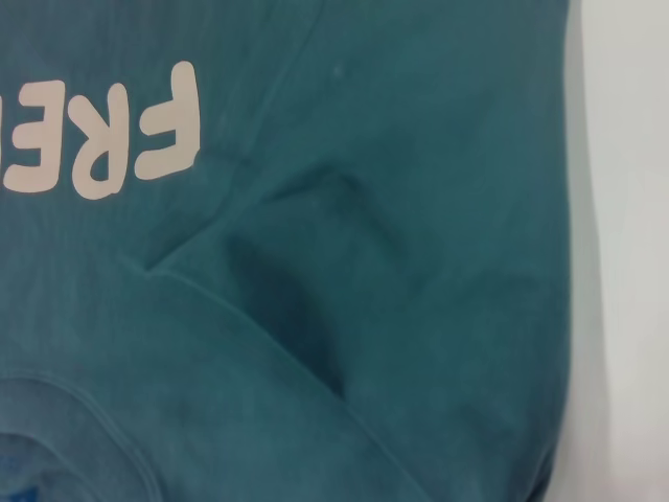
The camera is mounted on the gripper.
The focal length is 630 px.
**Question:** What's the depth to pixel x=297, y=415?
**Answer:** 23 cm

**Question:** What's the depth to pixel x=279, y=462?
**Answer:** 23 cm

**Question:** What's the depth to pixel x=207, y=222?
**Answer:** 26 cm

**Question:** What's the depth to pixel x=283, y=129?
**Answer:** 25 cm

**Question:** What's the depth to pixel x=104, y=25?
**Answer:** 30 cm

**Question:** What's the depth to pixel x=567, y=288?
**Answer:** 20 cm

**Question:** I'm checking: pixel x=462, y=43 further than 11 cm from the camera?
**Answer:** Yes

**Question:** What distance separates pixel x=279, y=462 from pixel x=462, y=43?
**Answer:** 16 cm

